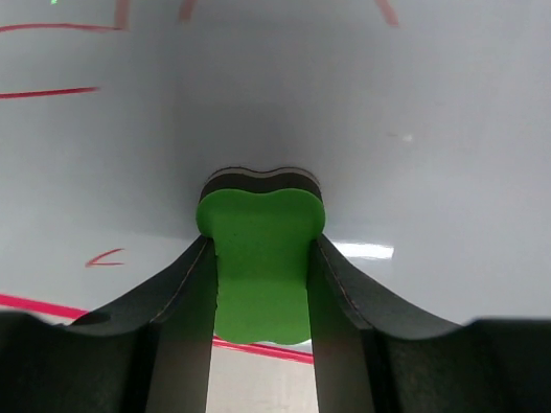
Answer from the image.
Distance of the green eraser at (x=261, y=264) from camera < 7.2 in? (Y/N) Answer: Y
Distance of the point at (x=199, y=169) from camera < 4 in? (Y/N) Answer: N
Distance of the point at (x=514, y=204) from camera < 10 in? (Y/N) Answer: Y
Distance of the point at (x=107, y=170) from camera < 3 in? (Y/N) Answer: N
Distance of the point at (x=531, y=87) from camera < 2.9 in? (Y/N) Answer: N
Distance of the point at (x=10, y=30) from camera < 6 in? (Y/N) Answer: Y
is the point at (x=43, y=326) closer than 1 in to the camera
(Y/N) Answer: N
